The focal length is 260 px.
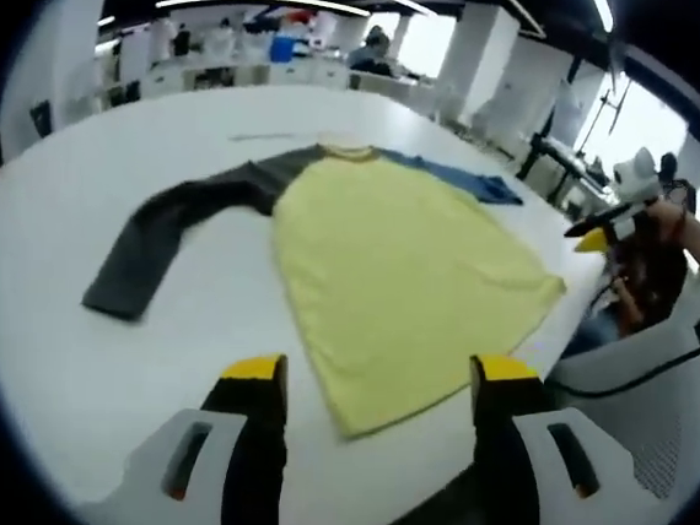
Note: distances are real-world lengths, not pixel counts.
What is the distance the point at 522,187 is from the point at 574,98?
21.06 inches

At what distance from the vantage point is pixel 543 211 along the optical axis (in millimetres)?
511

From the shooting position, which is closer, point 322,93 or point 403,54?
point 322,93

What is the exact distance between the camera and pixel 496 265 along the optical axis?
1.016 ft

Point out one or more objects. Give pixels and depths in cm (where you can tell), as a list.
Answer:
- garment (404, 266): 27.4 cm
- white table (122, 364)

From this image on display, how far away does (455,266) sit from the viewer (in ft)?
0.955

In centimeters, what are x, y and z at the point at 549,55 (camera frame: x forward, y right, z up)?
(241.5, 339.2, 363.3)

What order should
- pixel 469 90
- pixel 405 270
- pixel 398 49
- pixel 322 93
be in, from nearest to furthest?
pixel 405 270, pixel 322 93, pixel 469 90, pixel 398 49

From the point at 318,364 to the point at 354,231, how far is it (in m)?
0.162

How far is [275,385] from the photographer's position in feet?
0.274

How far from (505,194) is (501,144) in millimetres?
4625

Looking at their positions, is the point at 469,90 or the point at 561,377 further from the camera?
the point at 469,90

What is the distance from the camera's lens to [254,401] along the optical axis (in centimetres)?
7.3

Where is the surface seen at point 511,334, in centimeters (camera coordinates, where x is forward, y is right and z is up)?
(23.3, 17.0, -8.0)

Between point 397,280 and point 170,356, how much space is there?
221 mm

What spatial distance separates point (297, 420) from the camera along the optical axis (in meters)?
0.153

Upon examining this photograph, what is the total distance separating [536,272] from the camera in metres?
0.319

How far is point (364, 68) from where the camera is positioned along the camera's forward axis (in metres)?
2.188
